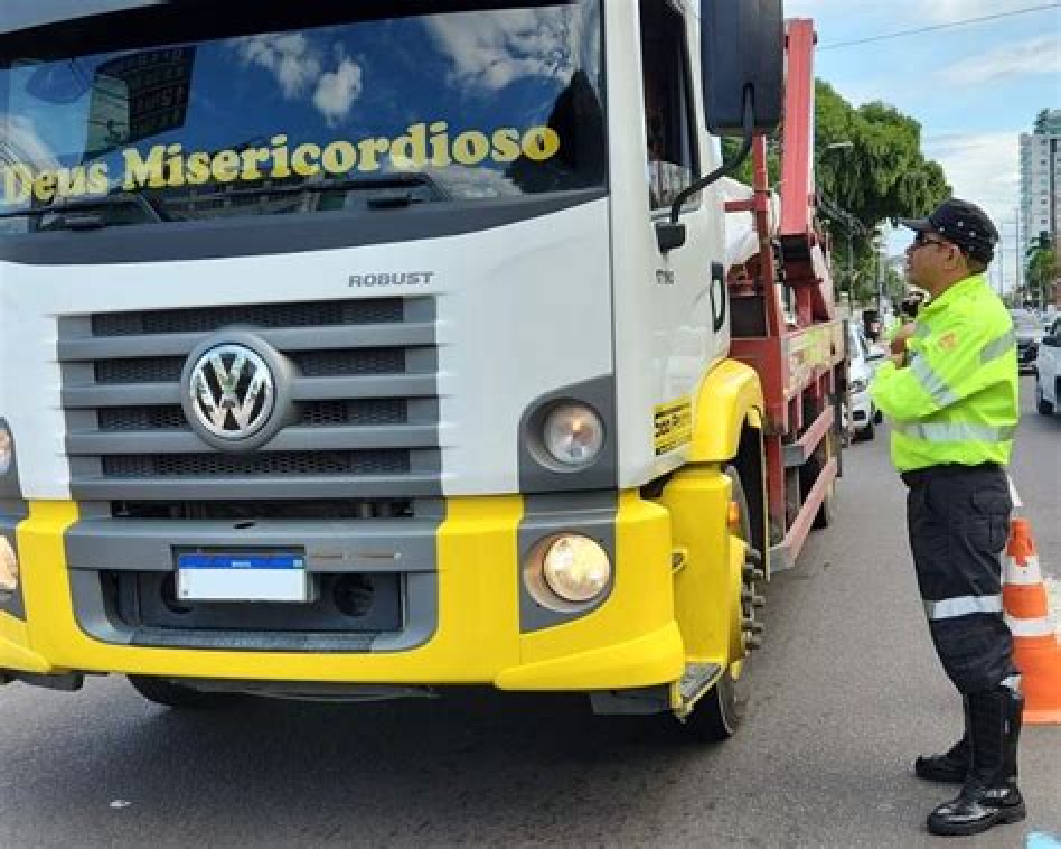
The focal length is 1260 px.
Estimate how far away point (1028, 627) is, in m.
4.727
